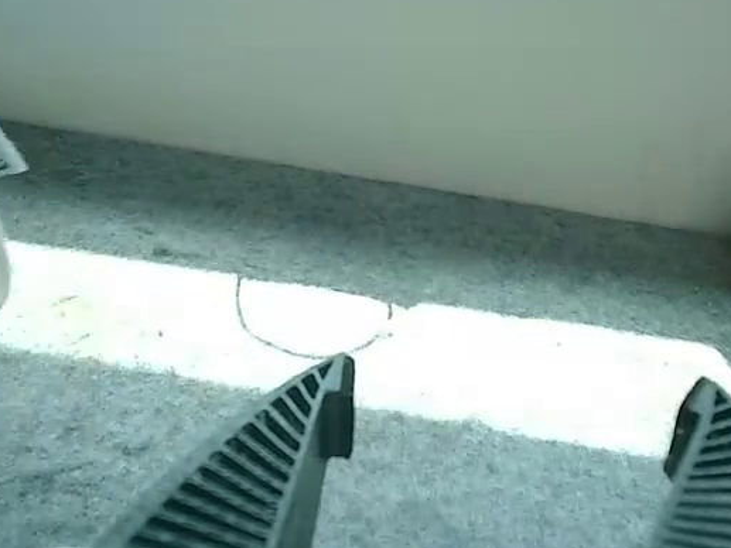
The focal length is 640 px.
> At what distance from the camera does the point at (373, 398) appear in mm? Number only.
337
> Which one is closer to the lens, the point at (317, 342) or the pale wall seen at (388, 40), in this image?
point at (317, 342)
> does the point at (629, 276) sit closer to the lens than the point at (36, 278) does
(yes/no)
No.
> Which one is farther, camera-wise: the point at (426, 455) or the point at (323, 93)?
point at (323, 93)
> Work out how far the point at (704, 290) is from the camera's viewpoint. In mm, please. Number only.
460
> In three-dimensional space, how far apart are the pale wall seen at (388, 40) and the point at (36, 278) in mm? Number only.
273
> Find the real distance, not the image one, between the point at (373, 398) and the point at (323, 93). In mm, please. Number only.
248
